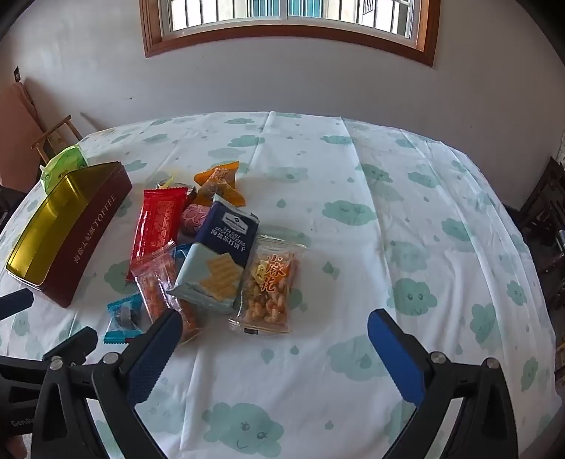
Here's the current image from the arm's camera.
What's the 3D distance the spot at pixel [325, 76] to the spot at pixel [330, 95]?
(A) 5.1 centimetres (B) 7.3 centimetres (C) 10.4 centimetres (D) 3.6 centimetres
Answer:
C
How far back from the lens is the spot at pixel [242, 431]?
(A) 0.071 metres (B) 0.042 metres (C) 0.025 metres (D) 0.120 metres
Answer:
D
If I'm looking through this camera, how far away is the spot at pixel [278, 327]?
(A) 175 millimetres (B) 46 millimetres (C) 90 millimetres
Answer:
A
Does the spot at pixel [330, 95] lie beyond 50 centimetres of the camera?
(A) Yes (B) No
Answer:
A
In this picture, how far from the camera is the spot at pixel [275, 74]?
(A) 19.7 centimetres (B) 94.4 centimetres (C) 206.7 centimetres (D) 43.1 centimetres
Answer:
B
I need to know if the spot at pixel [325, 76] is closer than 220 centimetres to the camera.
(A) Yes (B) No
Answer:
A
